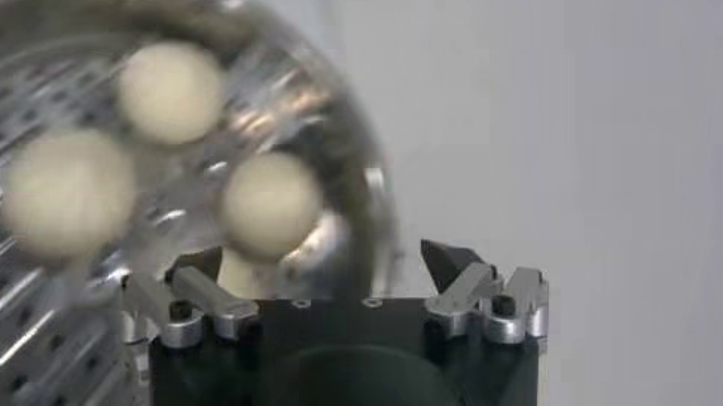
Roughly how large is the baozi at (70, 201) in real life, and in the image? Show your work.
Physical size ≈ 7.1 cm
Endpoints: (70, 130), (70, 256)
Size in pixels = 256 - 130 = 126 px
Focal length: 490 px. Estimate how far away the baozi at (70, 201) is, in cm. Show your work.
Distance = focal length · physical size / size in pixels = 490 · 7.1 / 126 = 27.6 cm
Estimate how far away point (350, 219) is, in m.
0.349
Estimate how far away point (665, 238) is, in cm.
38.3
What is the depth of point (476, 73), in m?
0.540
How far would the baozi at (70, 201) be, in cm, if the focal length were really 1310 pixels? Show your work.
Distance = focal length · physical size / size in pixels = 1310 · 7.1 / 126 = 73.8 cm
